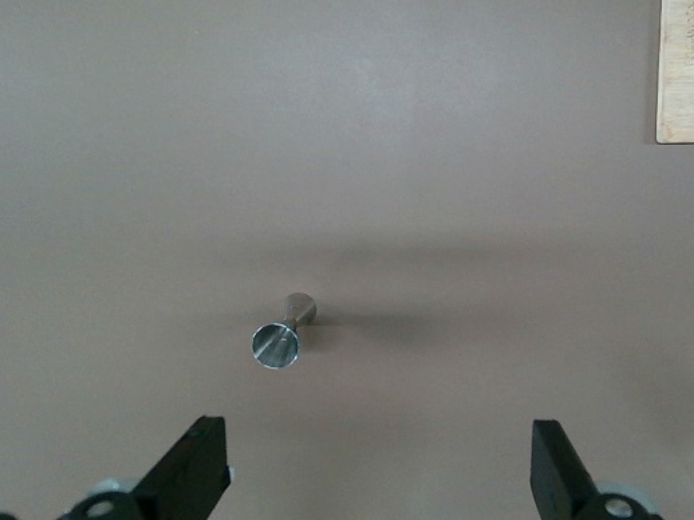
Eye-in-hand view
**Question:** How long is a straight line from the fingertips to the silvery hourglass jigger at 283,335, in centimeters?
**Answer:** 38.1

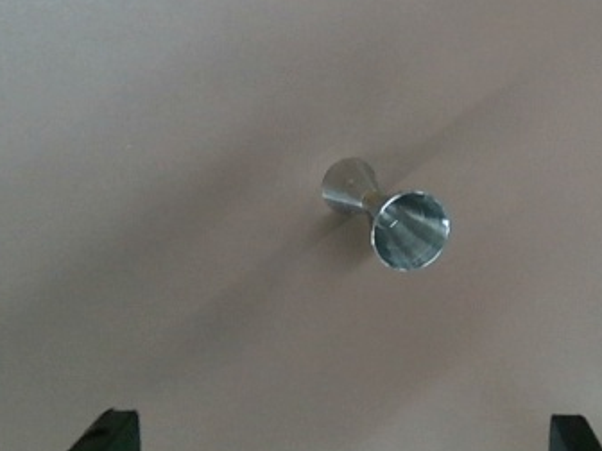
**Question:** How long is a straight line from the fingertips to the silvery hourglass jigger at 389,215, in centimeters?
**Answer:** 24.1

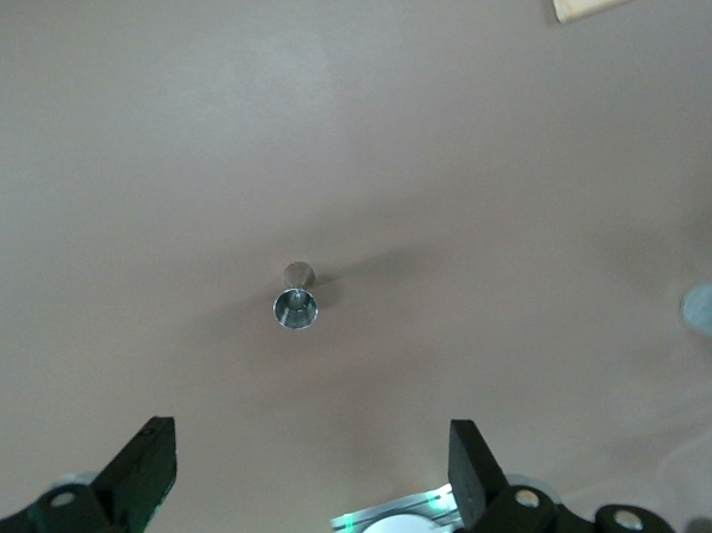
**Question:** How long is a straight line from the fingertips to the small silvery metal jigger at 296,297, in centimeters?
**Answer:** 35.8

